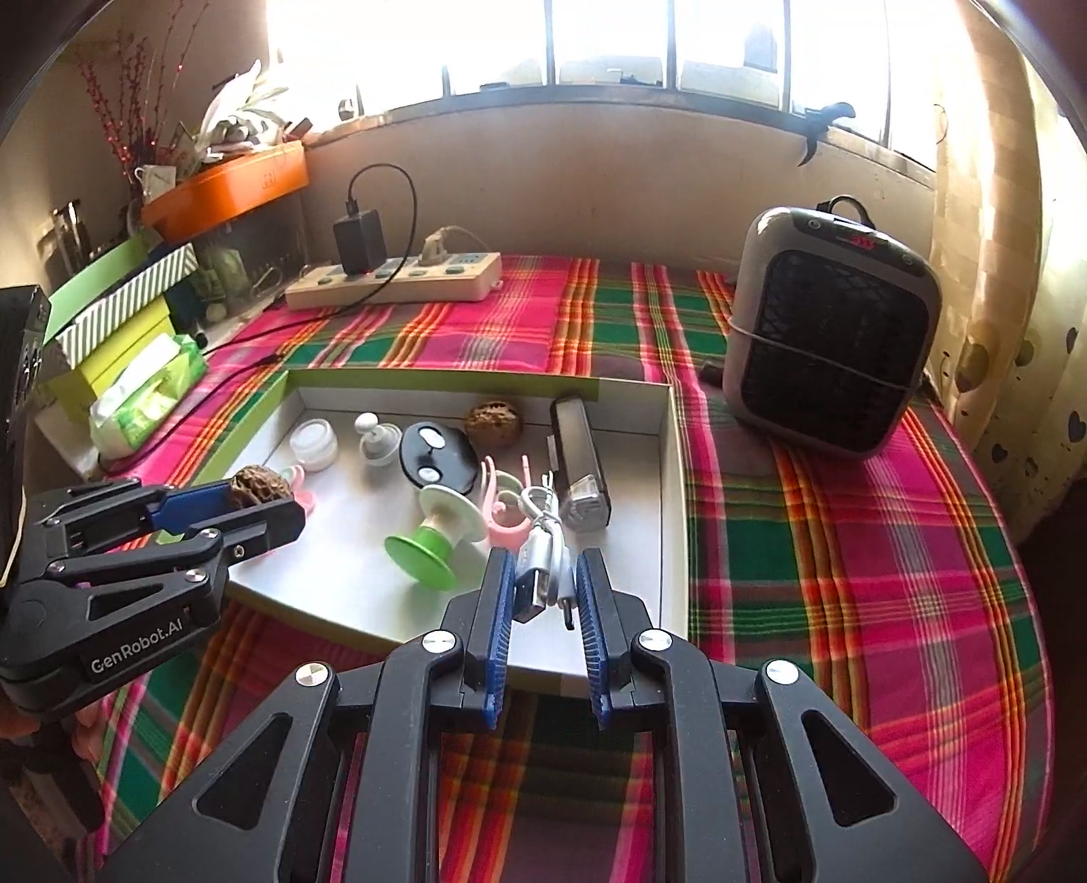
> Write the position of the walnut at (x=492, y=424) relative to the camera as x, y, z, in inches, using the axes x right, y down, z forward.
[-0.9, -0.6, 8.0]
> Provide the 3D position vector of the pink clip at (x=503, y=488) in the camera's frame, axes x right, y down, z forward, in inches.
[-0.7, 0.6, 7.6]
